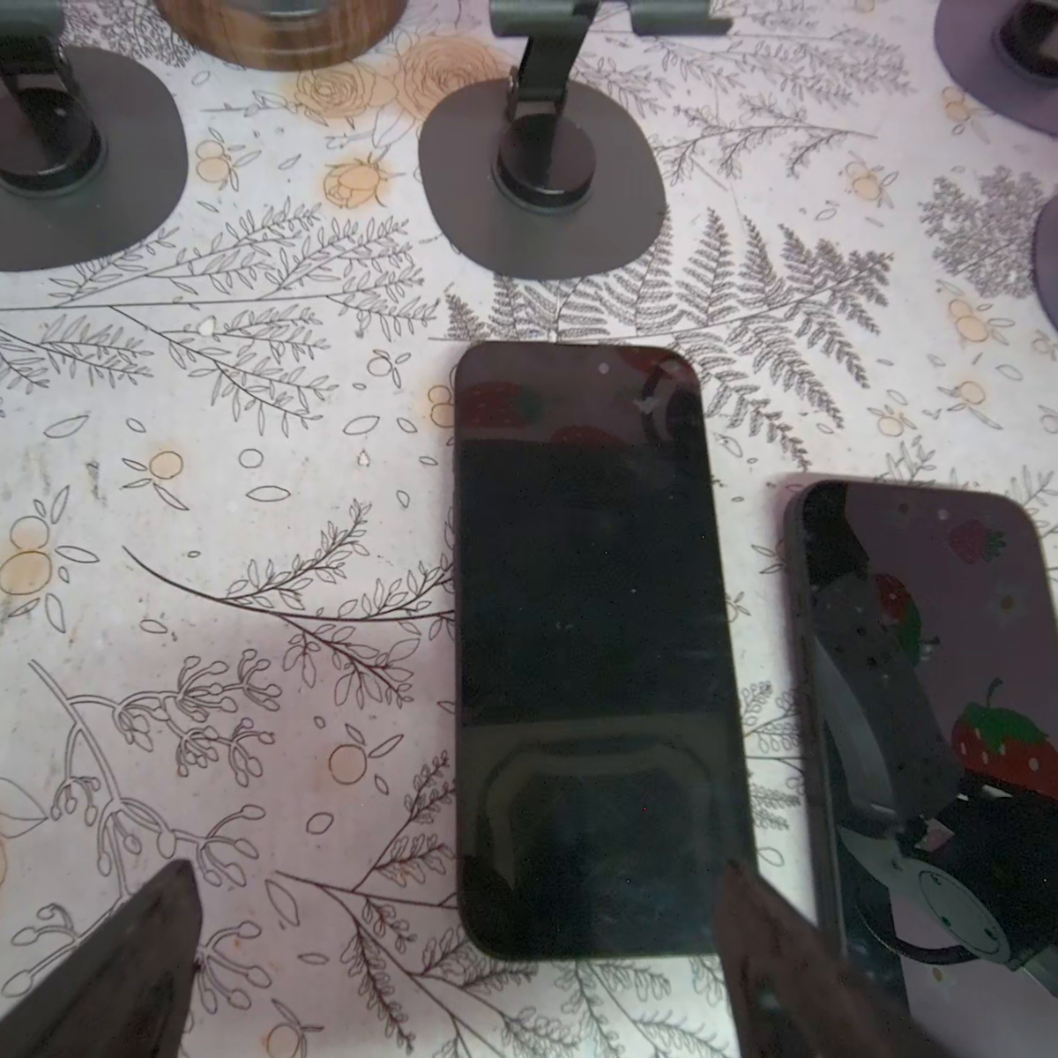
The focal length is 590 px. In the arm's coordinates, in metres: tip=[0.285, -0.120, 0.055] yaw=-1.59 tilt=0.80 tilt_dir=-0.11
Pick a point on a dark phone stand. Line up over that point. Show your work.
Dark phone stand: at (47, 137)
Where the gripper would land: (438, 855)
Offset right in the picture ~ -0.121 m
Offset up in the picture ~ 0.191 m
Picture right, in the arm's axes = (cos(yaw), sin(yaw)) = (cos(-1.59), sin(-1.59)) = (-0.019, -1.000)
Picture up, in the arm's axes = (-sin(yaw), cos(yaw)) = (1.000, -0.019)
Move = offset right * picture right + offset up * picture up = -0.121 * (-0.019, -1.000) + 0.191 * (1.000, -0.019) = (0.193, 0.117) m
Target = tip + move = (0.285, -0.120) + (0.193, 0.117) = (0.478, -0.003) m
Distance to move = sqrt(0.193**2 + 0.117**2) = 0.226 m
Lined up already (within 0.02 m)? 0.226 >= 0.02, so no
